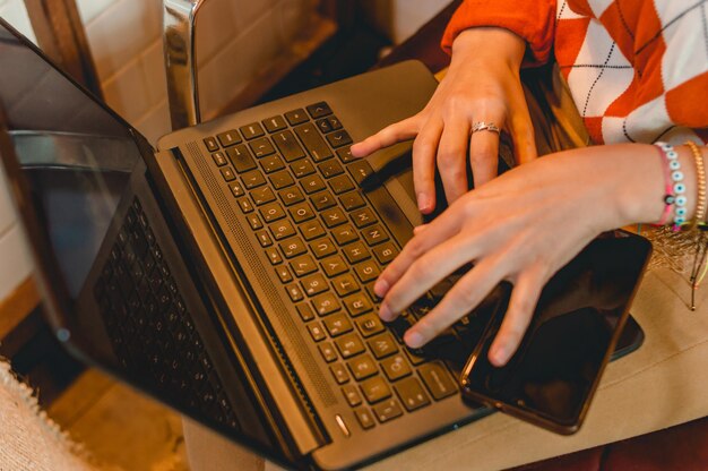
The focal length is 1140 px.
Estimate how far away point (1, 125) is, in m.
0.803
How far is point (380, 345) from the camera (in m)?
0.803
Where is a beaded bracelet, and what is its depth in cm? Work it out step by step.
Location: (700, 187)
Edges: (694, 143), (702, 229)
Size in pixels = √((702 − 694)² + (229 − 143)²) = 86 px
Real size ≈ 6.3 cm
Distance = focal length × real size / size in pixels = 1140 × 6.3 / 86 = 83.5 cm
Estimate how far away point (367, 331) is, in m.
0.811
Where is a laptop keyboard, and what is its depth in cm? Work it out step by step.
Location: (335, 258)
Edges: (260, 122), (414, 410)
Size in pixels = √((414 − 260)² + (410 − 122)²) = 327 px
Real size ≈ 24.6 cm
Distance = focal length × real size / size in pixels = 1140 × 24.6 / 327 = 85.8 cm
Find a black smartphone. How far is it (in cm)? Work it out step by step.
Location: (564, 337)
Edges: (506, 412), (646, 240)
Size in pixels = √((646 − 506)² + (412 − 240)²) = 222 px
Real size ≈ 15.4 cm
Distance = focal length × real size / size in pixels = 1140 × 15.4 / 222 = 79.1 cm
